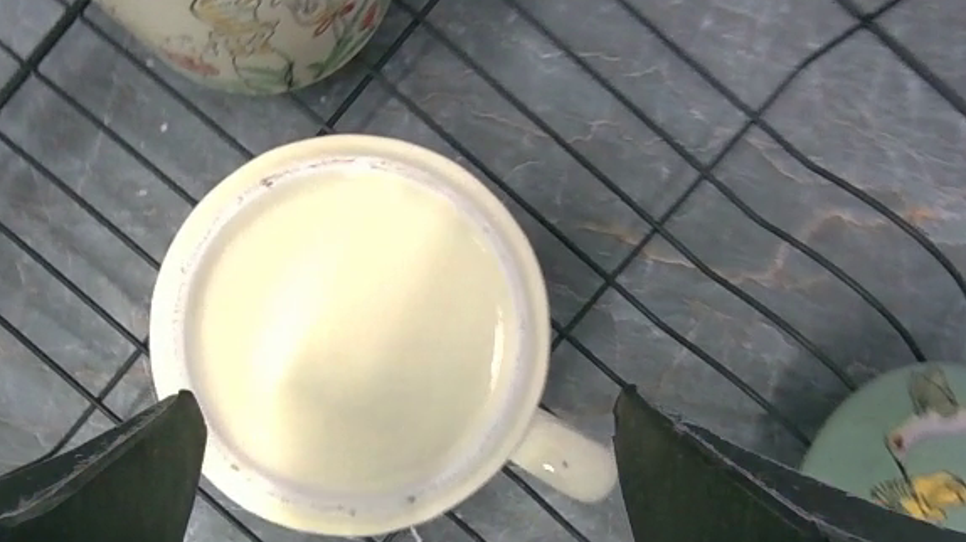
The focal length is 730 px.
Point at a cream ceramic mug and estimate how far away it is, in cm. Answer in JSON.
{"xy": [350, 317], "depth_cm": 17.9}
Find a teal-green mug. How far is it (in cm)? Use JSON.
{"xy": [944, 443], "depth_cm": 22.0}
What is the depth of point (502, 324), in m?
0.178
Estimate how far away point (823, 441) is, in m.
0.249
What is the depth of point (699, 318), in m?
0.289
